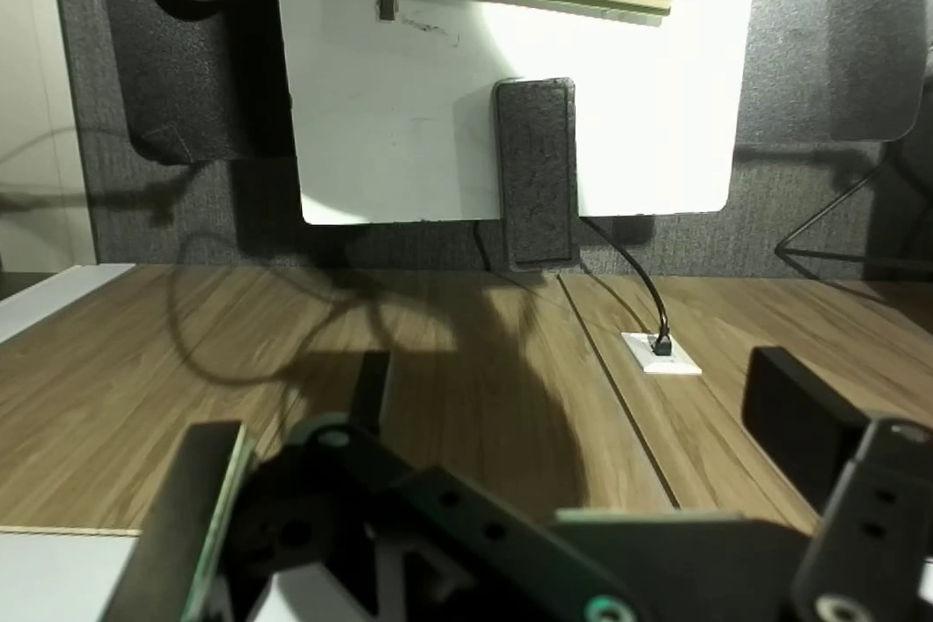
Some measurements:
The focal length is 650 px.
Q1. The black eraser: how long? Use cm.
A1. 12.6

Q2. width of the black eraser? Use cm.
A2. 5.2

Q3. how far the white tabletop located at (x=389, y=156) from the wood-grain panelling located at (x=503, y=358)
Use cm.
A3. 59.4

